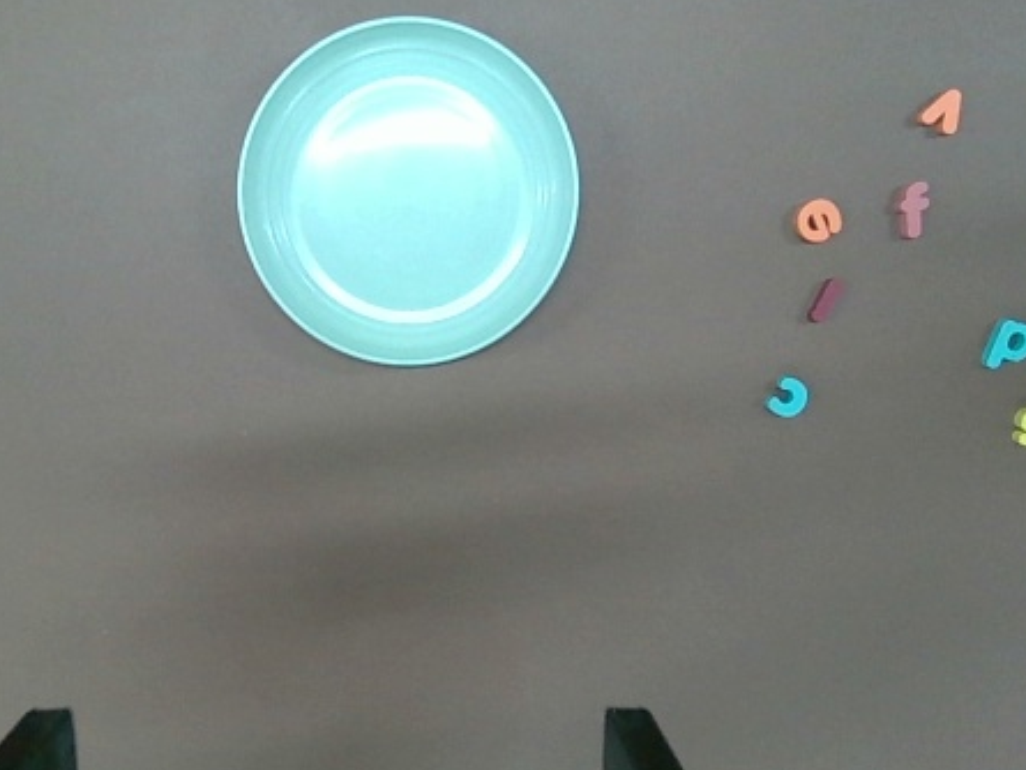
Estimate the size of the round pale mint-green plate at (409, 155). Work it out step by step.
True span: about 19.7 cm
Edge pixels: (287, 312), (529, 69)
Span in pixels = sqrt((529 - 287)^2 + (312 - 69)^2) = 343 px
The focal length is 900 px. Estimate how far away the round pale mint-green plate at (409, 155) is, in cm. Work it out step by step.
Distance = focal length * true span / span in pixels = 900 * 19.7 / 343 = 51.7 cm
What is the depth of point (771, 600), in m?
0.588
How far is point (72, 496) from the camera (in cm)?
57.6
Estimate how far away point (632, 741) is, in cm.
13.5
